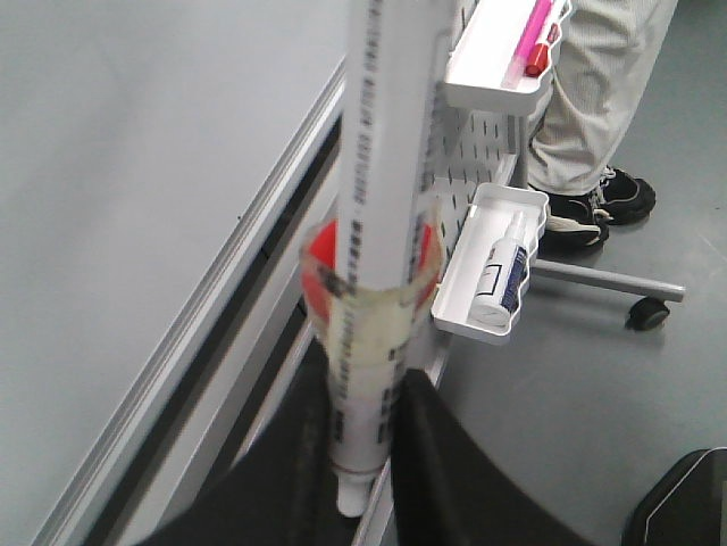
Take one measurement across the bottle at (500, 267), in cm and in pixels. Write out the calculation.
Real size ≈ 4.4 cm
Opposite edges: (486, 263), (526, 275)
Apparent size = √((526 − 486)² + (275 − 263)²) = 42 px
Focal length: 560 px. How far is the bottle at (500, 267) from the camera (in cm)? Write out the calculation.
Distance = focal length × real size ÷ apparent size = 560 × 4.4 ÷ 42 = 58.7 cm
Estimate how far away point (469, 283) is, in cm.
62.6
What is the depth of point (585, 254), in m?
1.17
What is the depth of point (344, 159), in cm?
8.6
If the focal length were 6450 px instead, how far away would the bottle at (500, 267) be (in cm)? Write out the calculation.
Distance = focal length × real size ÷ apparent size = 6450 × 4.4 ÷ 42 = 675.7 cm
